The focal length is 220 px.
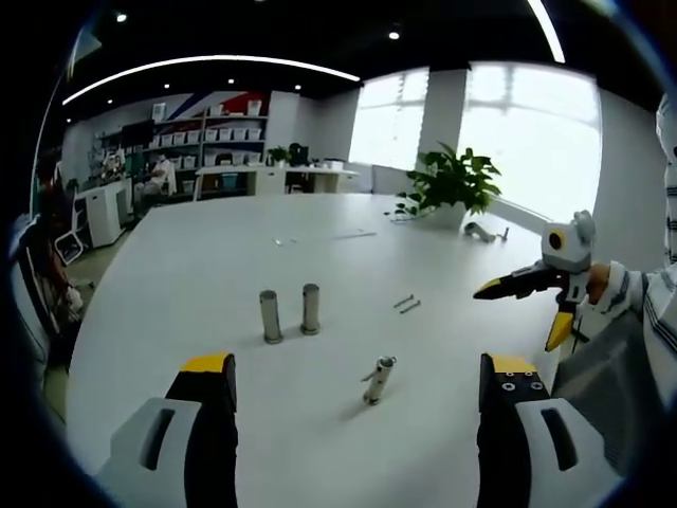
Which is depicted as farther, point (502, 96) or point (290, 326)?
point (502, 96)

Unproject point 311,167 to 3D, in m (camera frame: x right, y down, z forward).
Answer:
(-0.656, -1.415, 3.238)

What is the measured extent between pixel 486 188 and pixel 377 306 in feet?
2.36

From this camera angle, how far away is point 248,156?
163.17 inches

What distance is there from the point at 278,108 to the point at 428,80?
11.350ft

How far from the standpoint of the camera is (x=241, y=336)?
24.3cm

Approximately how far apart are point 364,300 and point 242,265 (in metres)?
0.24

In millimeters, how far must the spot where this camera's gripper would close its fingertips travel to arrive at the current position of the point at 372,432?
112

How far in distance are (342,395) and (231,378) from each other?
147 mm

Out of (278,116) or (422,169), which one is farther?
(278,116)

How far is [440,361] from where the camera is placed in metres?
0.25

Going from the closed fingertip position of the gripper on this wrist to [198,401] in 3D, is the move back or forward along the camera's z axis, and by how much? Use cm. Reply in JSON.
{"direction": "back", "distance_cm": 6.1}

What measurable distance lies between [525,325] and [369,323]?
31.1 centimetres

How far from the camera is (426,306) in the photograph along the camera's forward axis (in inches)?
14.19

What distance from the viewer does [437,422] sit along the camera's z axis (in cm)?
17.1

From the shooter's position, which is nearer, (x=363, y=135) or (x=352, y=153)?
(x=363, y=135)

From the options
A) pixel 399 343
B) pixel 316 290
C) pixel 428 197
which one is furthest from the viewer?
pixel 428 197

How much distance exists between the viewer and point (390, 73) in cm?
288.5

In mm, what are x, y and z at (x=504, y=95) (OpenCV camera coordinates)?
(1734, -1885, 1624)

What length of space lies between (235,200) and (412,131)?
2954 millimetres

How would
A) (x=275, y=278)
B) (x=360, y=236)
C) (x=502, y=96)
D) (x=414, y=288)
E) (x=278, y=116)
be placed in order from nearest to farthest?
1. (x=275, y=278)
2. (x=414, y=288)
3. (x=360, y=236)
4. (x=502, y=96)
5. (x=278, y=116)

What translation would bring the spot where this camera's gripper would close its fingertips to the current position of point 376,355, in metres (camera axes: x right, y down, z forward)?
(0.023, 0.058, 0.139)

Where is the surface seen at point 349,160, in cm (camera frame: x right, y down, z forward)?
(-8.4, -194.4, 412.7)

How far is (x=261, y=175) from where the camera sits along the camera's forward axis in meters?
2.52

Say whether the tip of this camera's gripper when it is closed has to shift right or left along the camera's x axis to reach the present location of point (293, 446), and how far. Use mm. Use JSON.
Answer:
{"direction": "left", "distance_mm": 55}

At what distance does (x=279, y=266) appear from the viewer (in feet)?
1.36

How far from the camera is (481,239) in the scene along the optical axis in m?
0.83
